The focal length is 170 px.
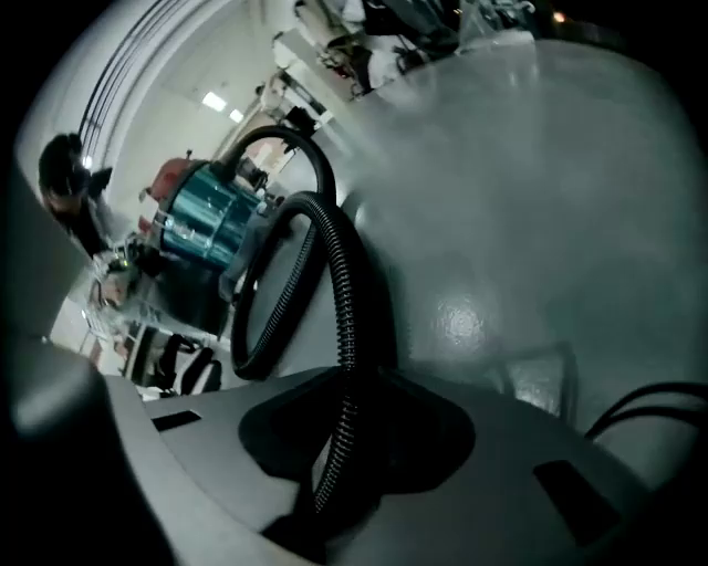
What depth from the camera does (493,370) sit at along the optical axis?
8.2 cm

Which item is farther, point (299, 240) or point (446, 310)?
point (299, 240)

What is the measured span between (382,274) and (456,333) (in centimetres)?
8.7

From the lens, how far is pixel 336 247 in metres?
0.146

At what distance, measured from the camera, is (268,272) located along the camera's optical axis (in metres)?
0.418

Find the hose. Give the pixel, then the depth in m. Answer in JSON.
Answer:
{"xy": [341, 278], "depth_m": 0.137}

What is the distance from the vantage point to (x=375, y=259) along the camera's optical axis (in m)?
0.183

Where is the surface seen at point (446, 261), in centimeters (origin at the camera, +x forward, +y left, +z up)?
(13.0, -7.2, 2.2)

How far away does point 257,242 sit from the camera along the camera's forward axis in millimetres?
431

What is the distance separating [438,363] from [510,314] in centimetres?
6.2

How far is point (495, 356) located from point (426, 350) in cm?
4.8

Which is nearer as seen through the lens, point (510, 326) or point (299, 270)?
point (510, 326)

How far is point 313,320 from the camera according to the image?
8.81 inches

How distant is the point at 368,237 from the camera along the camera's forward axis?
8.08 inches

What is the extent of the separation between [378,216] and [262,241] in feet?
1.196

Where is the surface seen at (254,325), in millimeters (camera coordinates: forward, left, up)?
(386, 269, -96)

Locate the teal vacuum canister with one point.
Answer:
(205,227)

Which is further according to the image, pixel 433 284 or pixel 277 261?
pixel 277 261

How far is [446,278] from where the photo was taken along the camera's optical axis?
0.412ft
